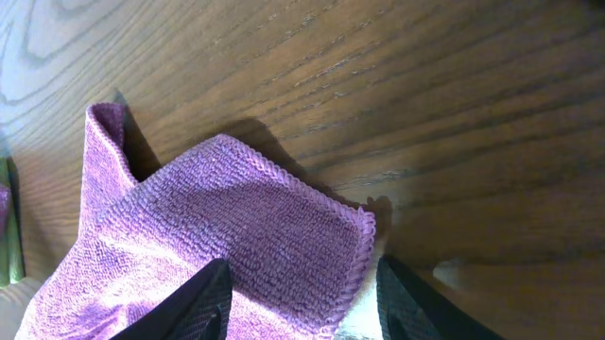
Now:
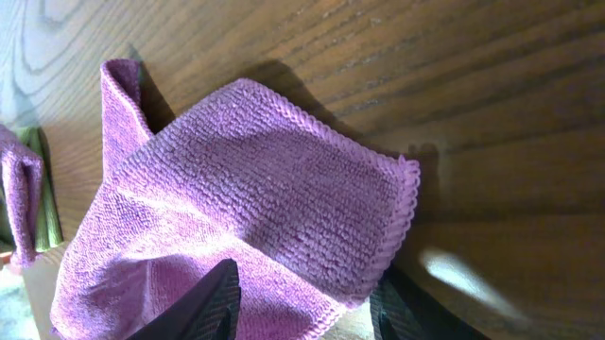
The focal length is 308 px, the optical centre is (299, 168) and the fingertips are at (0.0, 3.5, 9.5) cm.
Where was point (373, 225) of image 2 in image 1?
[337, 269]
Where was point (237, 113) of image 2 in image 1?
[216, 167]
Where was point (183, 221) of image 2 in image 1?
[162, 266]
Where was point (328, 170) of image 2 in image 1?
[298, 219]
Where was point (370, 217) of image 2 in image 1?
[334, 262]
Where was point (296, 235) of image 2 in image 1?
[269, 280]
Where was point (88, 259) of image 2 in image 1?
[62, 303]
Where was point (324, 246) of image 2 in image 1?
[294, 290]
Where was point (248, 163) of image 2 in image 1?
[226, 213]
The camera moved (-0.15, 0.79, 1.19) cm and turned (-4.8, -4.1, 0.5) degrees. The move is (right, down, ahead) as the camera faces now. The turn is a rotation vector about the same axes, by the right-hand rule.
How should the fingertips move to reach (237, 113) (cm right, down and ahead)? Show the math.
Same point in image 1: (216, 167)
Lens distortion: small
With the camera's turn undone = (216, 167) rotated by (4.8, 4.1, -0.5) degrees = (239, 142)
Parallax in y = 142 - 113 = 29 px
Pixels from centre = 142 - 168 = -26 px
Depth = (focal length * move down - pixels from centre * move ahead) / parallax = (308 * 0.79 - (-26) * 1.19) / 29 = (243.32 - (-30.94)) / 29 = 274.26 / 29 = 9.5 cm
Right of the camera = (x - centre x) * depth / focal length = (237 - 299) * 9.5 / 308 = -1.9 cm
Down from the camera = (y - centre y) * depth / focal length = (113 - 168) * 9.5 / 308 = -1.7 cm
From the fingertips = (right, down, depth) - fingertips = (-1.9, -1.7, 9.5) - (0.0, 3.5, 9.5) = (-1.9, -5.2, 0.0) cm
If I closed now, would that point be between the fingertips? no
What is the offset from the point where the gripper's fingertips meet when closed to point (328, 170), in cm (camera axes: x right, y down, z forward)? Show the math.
Same point in image 1: (298, 219)
Lens distortion: small
With the camera's turn undone = (298, 219) rotated by (4.8, 4.1, -0.5) degrees = (320, 193)
Parallax in y = 193 - 170 = 23 px
Pixels from centre = 193 - 168 = 25 px
Depth = (focal length * move down - pixels from centre * move ahead) / parallax = (308 * 0.79 - 25 * 1.19) / 23 = (243.32 - 29.75) / 23 = 213.57 / 23 = 9.3 cm
Right of the camera = (x - centre x) * depth / focal length = (328 - 299) * 9.3 / 308 = 0.9 cm
Down from the camera = (y - centre y) * depth / focal length = (170 - 168) * 9.3 / 308 = 0.1 cm
From the fingertips = (right, down, depth) - fingertips = (0.9, 0.1, 9.3) - (0.0, 3.5, 9.5) = (0.9, -3.4, -0.2) cm
If I closed now, would that point be between the fingertips? no
